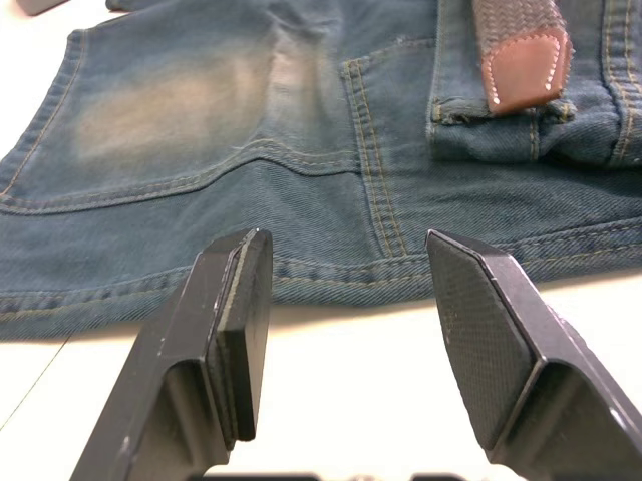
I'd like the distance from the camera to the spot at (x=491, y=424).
6.7 centimeters

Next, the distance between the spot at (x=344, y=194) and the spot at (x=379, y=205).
1.9 centimeters

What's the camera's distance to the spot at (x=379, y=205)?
18.3 centimeters

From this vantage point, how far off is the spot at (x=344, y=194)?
19.3 centimeters

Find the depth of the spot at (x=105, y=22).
33.4 centimeters

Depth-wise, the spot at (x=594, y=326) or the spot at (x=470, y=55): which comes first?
the spot at (x=594, y=326)

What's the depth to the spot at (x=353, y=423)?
14.2 centimeters

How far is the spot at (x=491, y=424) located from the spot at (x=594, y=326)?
9.7 centimeters

